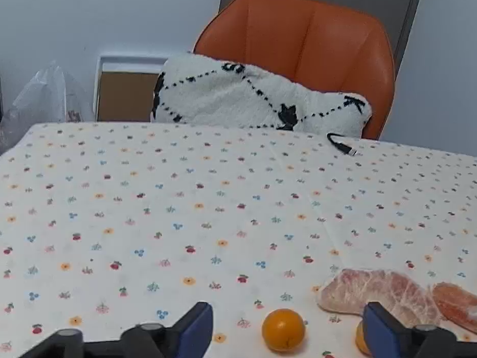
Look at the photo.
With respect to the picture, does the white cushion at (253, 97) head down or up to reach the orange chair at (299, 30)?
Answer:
up
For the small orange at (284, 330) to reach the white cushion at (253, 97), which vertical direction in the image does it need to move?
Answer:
up
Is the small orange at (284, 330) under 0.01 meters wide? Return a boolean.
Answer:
false
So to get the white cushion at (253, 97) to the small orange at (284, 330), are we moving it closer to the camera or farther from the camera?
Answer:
closer
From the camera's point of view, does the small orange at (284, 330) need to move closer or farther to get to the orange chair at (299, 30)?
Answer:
farther
